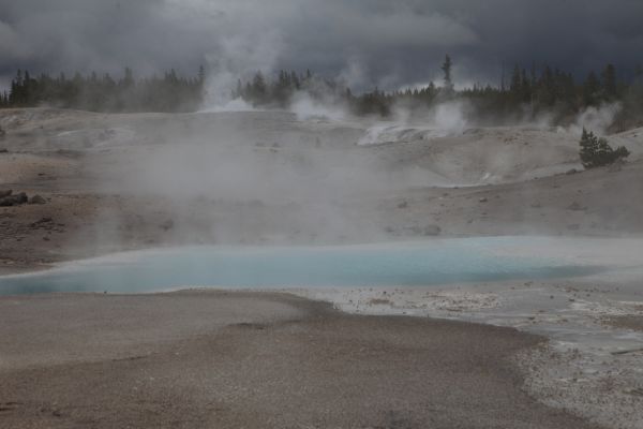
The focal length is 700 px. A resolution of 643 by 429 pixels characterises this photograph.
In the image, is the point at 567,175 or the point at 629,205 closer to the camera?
the point at 629,205

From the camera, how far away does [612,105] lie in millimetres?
72250

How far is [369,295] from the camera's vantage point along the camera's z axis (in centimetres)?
1523

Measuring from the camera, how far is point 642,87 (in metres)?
74.9

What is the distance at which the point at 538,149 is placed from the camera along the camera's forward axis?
44.0 meters

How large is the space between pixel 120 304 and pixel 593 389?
963 centimetres

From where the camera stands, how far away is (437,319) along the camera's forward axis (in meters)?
12.2

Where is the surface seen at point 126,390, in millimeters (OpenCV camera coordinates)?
(-2245, 2034, 8055)

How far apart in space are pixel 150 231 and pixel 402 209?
11.0 meters

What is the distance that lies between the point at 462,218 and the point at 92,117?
2033 inches

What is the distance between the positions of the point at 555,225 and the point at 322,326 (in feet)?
58.4

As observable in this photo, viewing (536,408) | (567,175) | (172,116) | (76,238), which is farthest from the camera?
(172,116)

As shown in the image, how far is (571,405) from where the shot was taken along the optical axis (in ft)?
24.7

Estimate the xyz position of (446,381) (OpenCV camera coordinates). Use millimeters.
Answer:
(1512, 2018, 8453)

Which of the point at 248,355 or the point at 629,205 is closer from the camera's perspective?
the point at 248,355

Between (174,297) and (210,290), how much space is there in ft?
4.54

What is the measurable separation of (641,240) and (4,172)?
108 ft

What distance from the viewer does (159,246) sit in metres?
26.2

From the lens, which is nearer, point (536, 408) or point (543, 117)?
point (536, 408)

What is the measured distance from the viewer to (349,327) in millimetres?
11531

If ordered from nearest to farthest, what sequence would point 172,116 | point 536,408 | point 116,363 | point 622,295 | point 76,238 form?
point 536,408, point 116,363, point 622,295, point 76,238, point 172,116

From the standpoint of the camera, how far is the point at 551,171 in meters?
40.7

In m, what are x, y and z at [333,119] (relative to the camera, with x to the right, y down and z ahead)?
(1.29, -9.91, 72.94)
